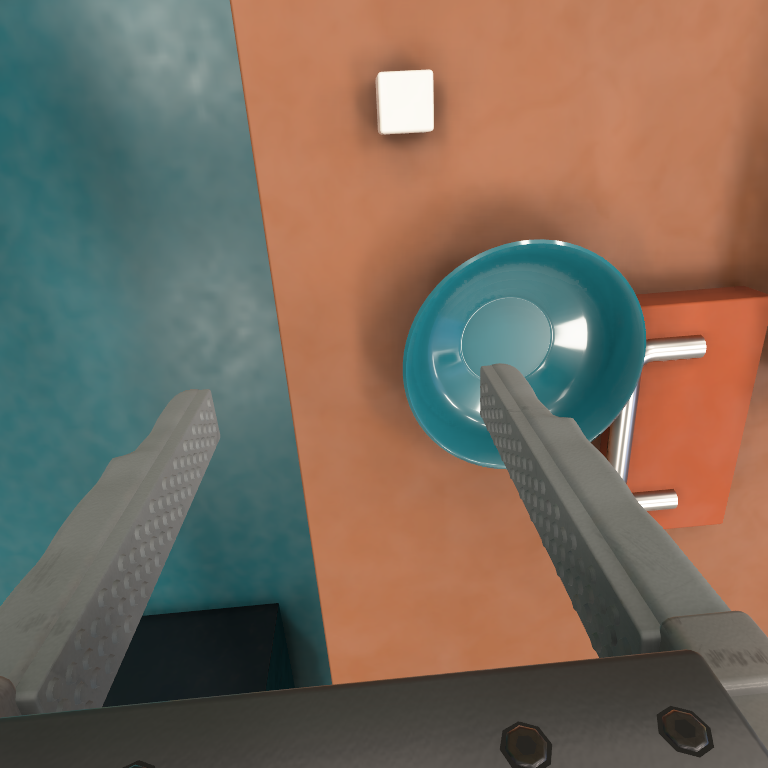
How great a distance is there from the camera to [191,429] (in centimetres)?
14.3

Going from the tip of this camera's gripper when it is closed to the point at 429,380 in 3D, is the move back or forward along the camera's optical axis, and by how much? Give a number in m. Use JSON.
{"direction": "forward", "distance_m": 0.200}

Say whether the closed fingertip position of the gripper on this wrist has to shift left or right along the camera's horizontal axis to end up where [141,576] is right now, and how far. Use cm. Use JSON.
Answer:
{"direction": "left", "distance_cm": 3.6}

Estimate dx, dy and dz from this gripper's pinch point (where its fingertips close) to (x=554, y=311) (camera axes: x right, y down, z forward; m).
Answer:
(0.124, -0.054, 0.196)

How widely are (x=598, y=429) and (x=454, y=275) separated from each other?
0.470 ft

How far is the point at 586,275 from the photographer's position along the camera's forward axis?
0.336 metres

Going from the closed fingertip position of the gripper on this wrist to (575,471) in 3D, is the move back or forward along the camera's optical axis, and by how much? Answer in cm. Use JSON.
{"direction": "back", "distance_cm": 5.9}

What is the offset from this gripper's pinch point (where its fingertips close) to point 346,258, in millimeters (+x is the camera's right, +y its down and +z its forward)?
(-13, -86, 183)

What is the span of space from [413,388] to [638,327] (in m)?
0.140

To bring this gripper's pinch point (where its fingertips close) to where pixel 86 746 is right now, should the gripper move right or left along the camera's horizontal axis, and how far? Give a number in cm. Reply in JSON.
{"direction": "left", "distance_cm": 1.9}

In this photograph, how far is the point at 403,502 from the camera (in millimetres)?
430

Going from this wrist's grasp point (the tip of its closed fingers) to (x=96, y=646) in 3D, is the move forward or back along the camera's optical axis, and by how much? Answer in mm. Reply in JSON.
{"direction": "back", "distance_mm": 80}

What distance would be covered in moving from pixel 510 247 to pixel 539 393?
0.122 m

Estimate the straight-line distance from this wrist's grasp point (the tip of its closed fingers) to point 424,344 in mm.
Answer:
195

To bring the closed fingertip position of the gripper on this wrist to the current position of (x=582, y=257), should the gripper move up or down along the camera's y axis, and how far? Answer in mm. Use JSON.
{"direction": "up", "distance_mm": 78}

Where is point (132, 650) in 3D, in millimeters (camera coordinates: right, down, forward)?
(-630, 668, 1368)

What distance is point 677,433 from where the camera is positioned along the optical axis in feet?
1.259

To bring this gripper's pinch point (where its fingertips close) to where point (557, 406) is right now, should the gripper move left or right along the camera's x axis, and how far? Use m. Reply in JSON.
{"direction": "right", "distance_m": 0.132}

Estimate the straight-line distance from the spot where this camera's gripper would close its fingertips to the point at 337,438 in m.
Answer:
0.239

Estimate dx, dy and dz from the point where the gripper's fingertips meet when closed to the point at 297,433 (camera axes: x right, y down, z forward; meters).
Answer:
(-0.053, 0.031, 0.232)
